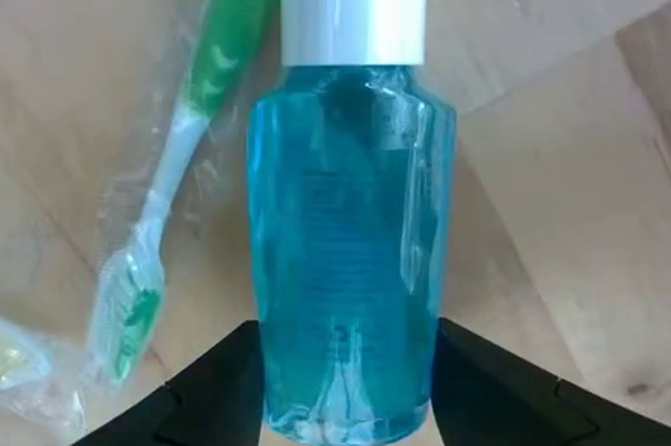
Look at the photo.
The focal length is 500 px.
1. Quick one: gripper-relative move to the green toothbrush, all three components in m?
left by 0.051, up by 0.011, forward by 0.013
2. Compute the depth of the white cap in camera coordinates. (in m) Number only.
0.075
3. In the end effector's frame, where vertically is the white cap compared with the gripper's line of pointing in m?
up by 0.063
